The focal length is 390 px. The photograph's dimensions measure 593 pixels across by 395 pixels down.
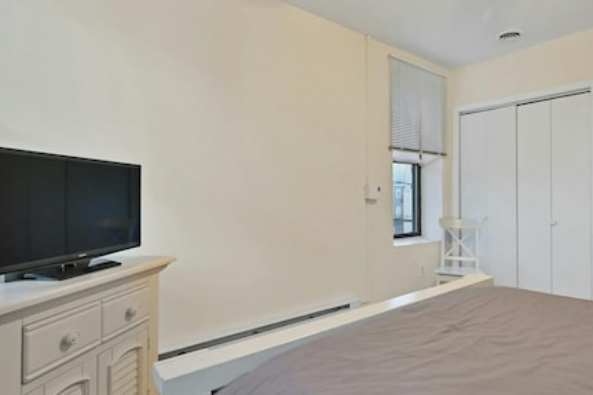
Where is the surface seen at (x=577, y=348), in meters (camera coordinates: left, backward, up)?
(-0.75, -0.97, -0.40)

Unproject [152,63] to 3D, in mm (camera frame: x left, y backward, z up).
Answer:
(759, -2205, 719)

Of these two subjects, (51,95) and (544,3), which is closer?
(51,95)

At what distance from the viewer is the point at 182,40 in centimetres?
229

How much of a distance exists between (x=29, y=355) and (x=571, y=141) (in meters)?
3.61

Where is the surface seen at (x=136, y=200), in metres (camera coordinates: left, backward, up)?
(0.74, -1.98, -0.01)

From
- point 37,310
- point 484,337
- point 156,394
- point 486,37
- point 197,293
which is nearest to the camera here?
point 484,337

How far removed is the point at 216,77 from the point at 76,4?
737 mm

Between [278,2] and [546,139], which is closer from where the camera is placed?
[278,2]

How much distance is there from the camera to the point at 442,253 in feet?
12.2

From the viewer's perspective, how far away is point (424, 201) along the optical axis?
3916 mm

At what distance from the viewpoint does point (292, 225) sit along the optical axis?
278cm

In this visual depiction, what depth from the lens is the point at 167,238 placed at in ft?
7.41

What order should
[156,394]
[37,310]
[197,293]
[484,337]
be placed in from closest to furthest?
[484,337]
[37,310]
[156,394]
[197,293]

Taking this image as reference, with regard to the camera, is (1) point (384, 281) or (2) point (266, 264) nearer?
(2) point (266, 264)

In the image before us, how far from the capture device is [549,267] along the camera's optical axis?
313 centimetres

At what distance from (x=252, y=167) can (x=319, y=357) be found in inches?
69.1

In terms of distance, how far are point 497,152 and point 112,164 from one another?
125 inches

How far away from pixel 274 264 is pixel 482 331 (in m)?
1.71

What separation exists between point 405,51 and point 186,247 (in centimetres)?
249

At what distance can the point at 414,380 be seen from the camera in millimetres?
838

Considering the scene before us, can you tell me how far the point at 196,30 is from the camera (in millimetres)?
2341

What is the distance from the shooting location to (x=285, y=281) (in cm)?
275
